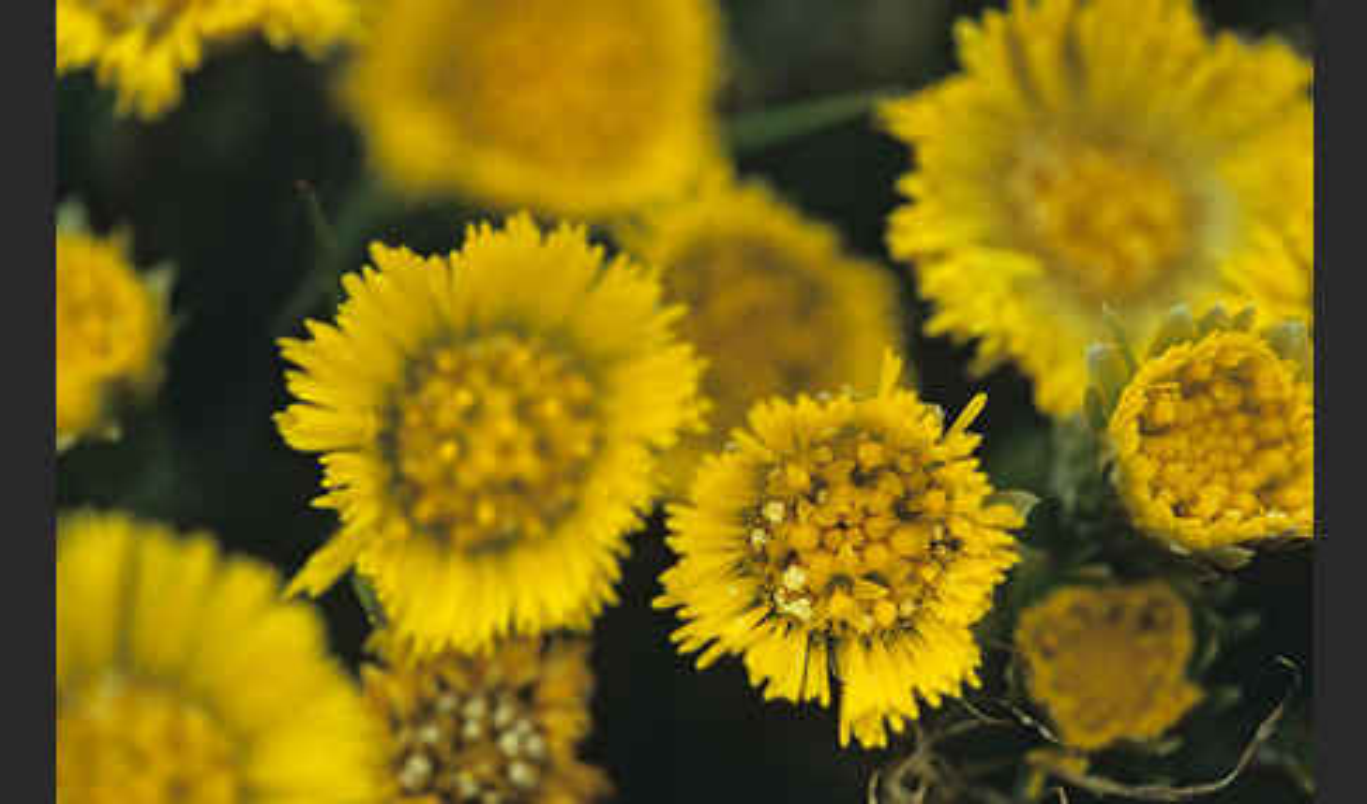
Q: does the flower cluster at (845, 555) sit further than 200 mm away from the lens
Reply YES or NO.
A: NO
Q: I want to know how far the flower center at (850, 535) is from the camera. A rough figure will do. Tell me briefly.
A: The flower center at (850, 535) is at a depth of 118 mm.
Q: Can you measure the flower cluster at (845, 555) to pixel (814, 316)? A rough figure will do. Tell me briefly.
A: Measured in 3D, the distance from the flower cluster at (845, 555) to pixel (814, 316) is 32 mm.
